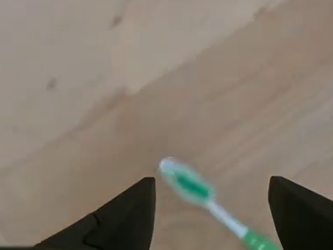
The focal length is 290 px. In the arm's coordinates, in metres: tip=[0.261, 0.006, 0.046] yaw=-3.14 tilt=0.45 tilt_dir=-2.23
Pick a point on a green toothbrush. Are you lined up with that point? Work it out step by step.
Green toothbrush: at (222, 220)
Where the gripper would land: (176, 170)
Error right in the picture ≈ 0.028 m
Error up in the picture ≈ -0.030 m
Picture right, in the arm's axes = (cos(yaw), sin(yaw)) = (cos(-3.14), sin(-3.14)) = (-1.000, -0.002)
Picture up, in the arm's axes = (-sin(yaw), cos(yaw)) = (0.002, -1.000)
Move = error right × picture right + error up × picture up = 0.028 × (-1.000, -0.002) + (-0.030) × (0.002, -1.000) = (-0.028, 0.030) m
New position = tip + move = (0.261, 0.006) + (-0.028, 0.030) = (0.233, 0.036) m
Distance to move = √((-0.028)² + 0.030²) = 0.041 m
Lined up (within 0.02 m)? 0.041 ≥ 0.02, so no
